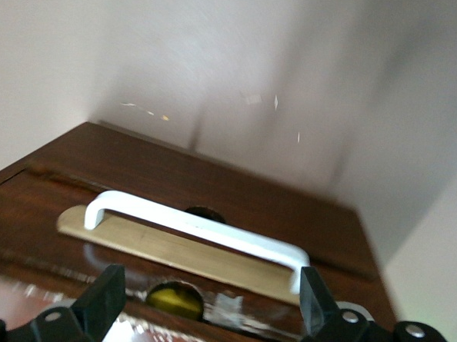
Input: What's the left/right, up/down, in/out move that gets the jaws onto the yellow block? A rough figure will do. Answer in a sentence.
Output: Measured from the fingertips in the gripper frame, the yellow block lies 1 inch left, 1 inch down and 1 inch forward.
Input: the depth at the handle? A rough figure will do. Answer in a sentence.
Output: The camera sees the handle at a depth of 8 inches.
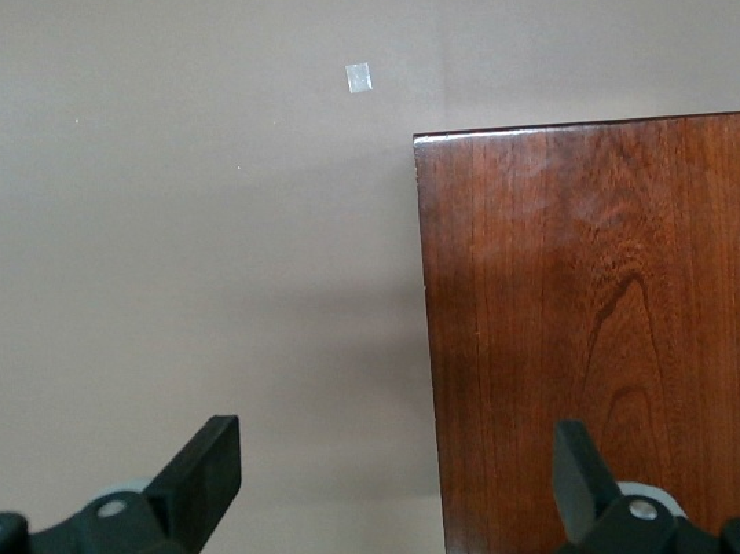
Input: the depth at the box at (592, 334)? A rough figure will do. Answer in a sentence.
Output: The camera sees the box at (592, 334) at a depth of 16 inches.
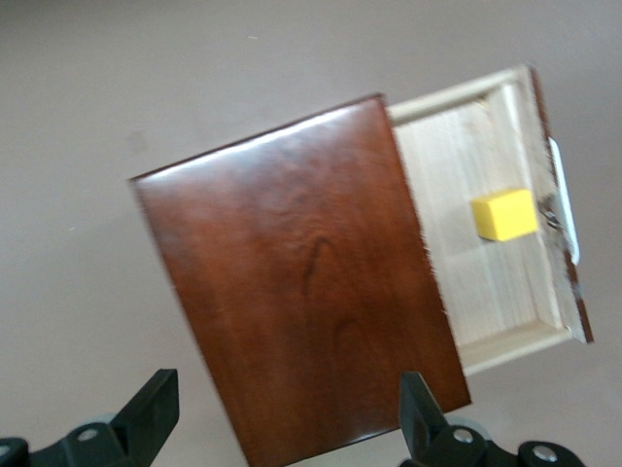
Input: the depth at the box at (301, 282)? A rough figure will do. Answer in a sentence.
Output: The camera sees the box at (301, 282) at a depth of 15 inches.
